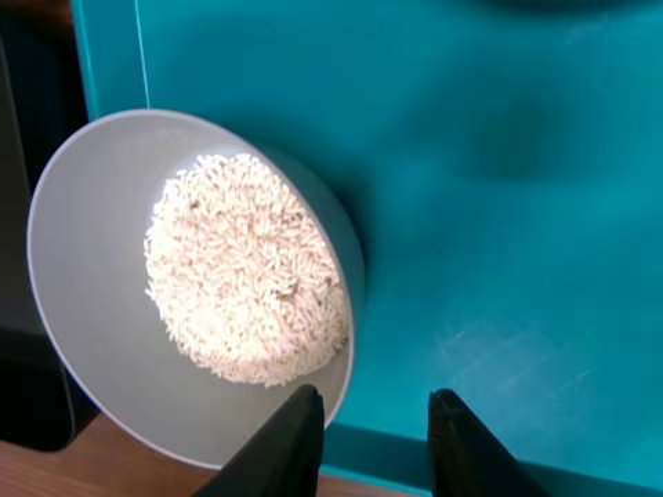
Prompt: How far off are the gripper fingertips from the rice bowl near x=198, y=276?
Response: About 10.4 centimetres

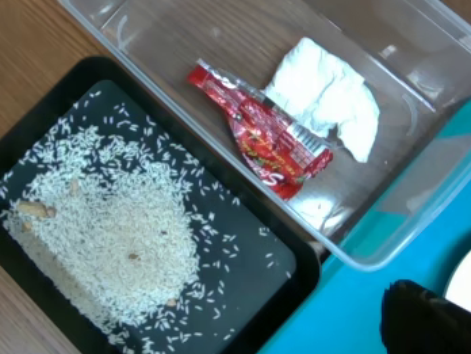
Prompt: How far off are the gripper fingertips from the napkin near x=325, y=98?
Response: About 30.9 centimetres

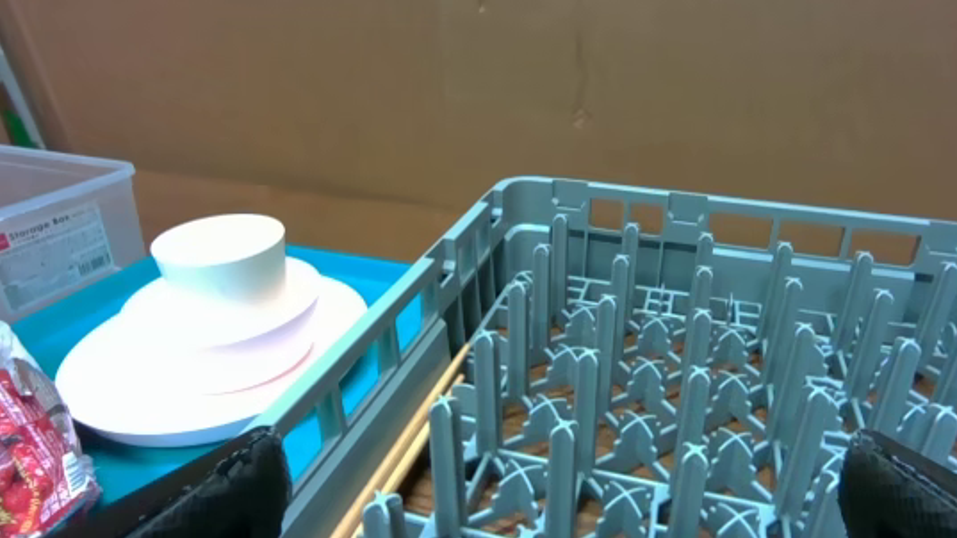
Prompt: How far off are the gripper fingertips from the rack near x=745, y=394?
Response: About 29.1 centimetres

